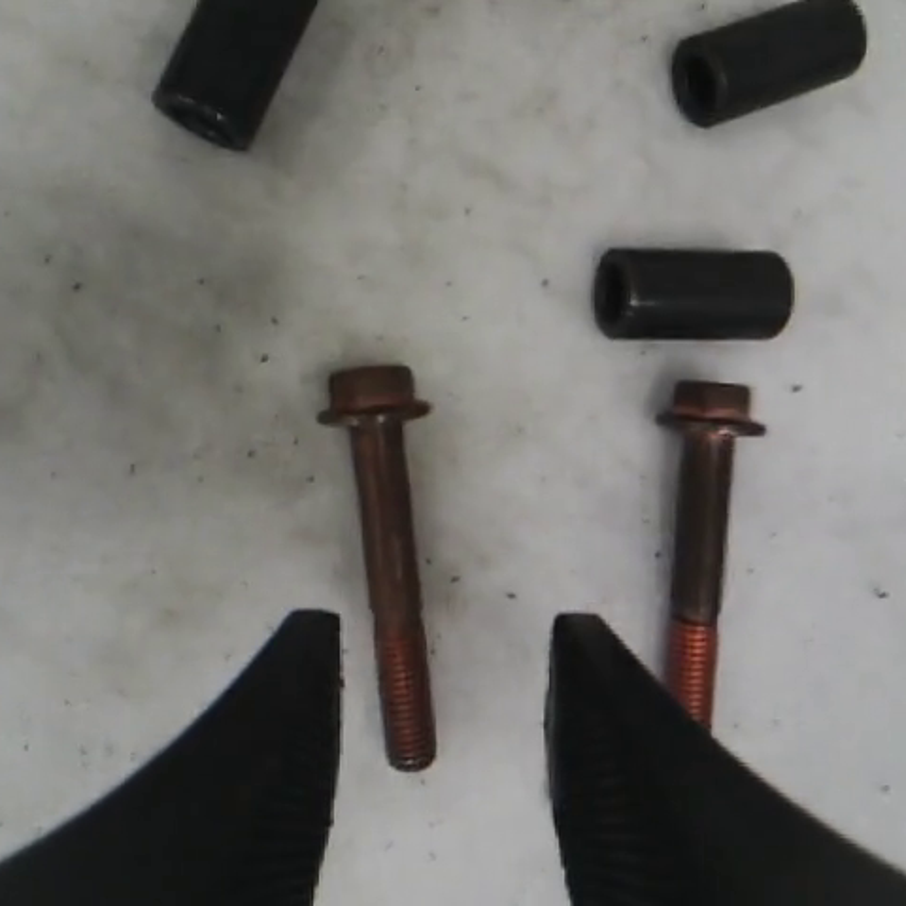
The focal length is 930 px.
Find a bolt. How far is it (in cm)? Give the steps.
Pixel: (376, 401)
Opposite edges: (373, 367), (379, 697)
Size in the image = sqrt((379 - 373)**2 + (697 - 367)**2) = 330 px
Real size ~ 5.9 cm
Depth = focal length * real size / size in the image = 930 * 5.9 / 330 = 16.6 cm
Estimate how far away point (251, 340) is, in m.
0.168
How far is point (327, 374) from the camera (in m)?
0.171
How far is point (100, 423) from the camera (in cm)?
16.2
